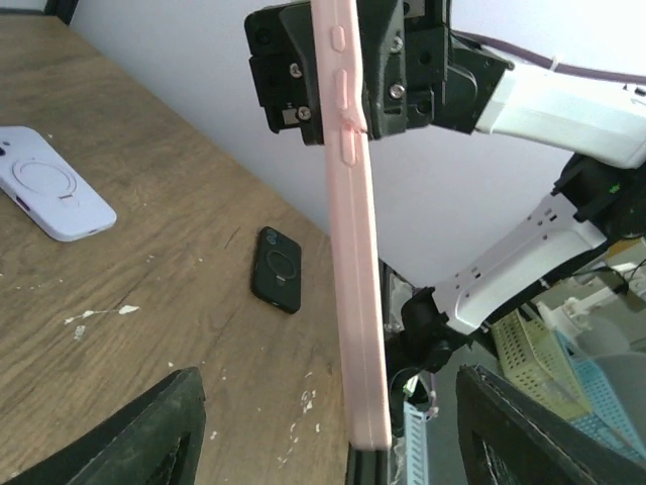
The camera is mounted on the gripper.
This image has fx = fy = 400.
Input: Using depth, how far is the point at column 211, row 373 from the point at column 60, row 155?
Output: Roughly 315 millimetres.
Input: What's the depth of the point at column 211, row 373 in this frame?
Output: Its depth is about 405 millimetres.
Input: What's the depth to the point at column 60, row 155?
Output: I'd estimate 464 millimetres.
Input: the depth at the point at column 176, row 108?
Output: The depth is 758 millimetres.
Input: Say whether the point at column 40, row 37 sits closer to the lens than the point at column 237, row 294 does. Answer yes or no.
Output: No.
Input: In this picture, how far from the camera is the point at column 427, row 230?
Output: I'd say 816 millimetres.
Input: what is distance of the point at column 481, row 444 to the camera
Output: I'd estimate 83 millimetres.
Input: If you stretched a string from the point at column 427, row 230 straight to the point at column 176, row 108, how long would it be?
Output: Estimated: 553 millimetres.
